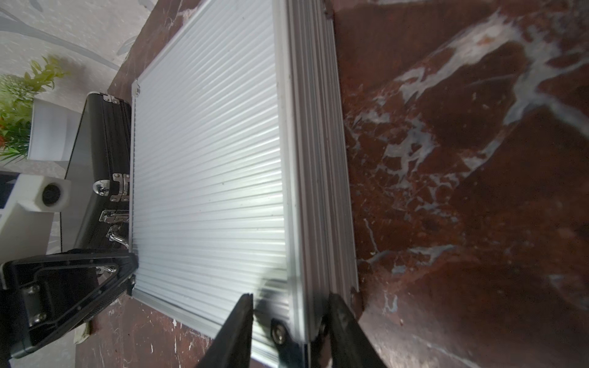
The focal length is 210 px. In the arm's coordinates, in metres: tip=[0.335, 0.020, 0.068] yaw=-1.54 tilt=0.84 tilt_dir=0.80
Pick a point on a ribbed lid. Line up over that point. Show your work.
Ribbed lid: at (207, 174)
Spot straight below the gripper: (289, 303)
Gap right in the image ≈ -0.063 m
Gap up in the image ≈ 0.060 m
Image right, in the arm's axes = (cos(yaw), sin(yaw)) = (cos(-1.54), sin(-1.54)) = (0.031, -1.000)
Image up, in the arm's axes = (-sin(yaw), cos(yaw)) = (1.000, 0.031)
Move = gap right · image right + gap up · image up = -0.063 · (0.031, -1.000) + 0.060 · (1.000, 0.031) = (0.058, 0.065) m
New position = tip + move = (0.335, 0.020) + (0.058, 0.065) = (0.393, 0.085) m
Distance to move = √(0.058² + 0.065²) = 0.087 m
Lined up to begin with (within 0.02 m)? 0.087 ≥ 0.02, so no
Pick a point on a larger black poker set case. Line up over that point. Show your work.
Larger black poker set case: at (102, 178)
Spot straight below the gripper: (289, 303)
Gap right in the image ≈ -0.315 m
Gap up in the image ≈ 0.076 m
Image right, in the arm's axes = (cos(yaw), sin(yaw)) = (cos(-1.54), sin(-1.54)) = (0.031, -1.000)
Image up, in the arm's axes = (-sin(yaw), cos(yaw)) = (1.000, 0.031)
Move = gap right · image right + gap up · image up = -0.315 · (0.031, -1.000) + 0.076 · (1.000, 0.031) = (0.066, 0.317) m
New position = tip + move = (0.335, 0.020) + (0.066, 0.317) = (0.401, 0.337) m
Distance to move = √(0.066² + 0.317²) = 0.324 m
Lined up to begin with (within 0.02 m)? 0.324 ≥ 0.02, so no
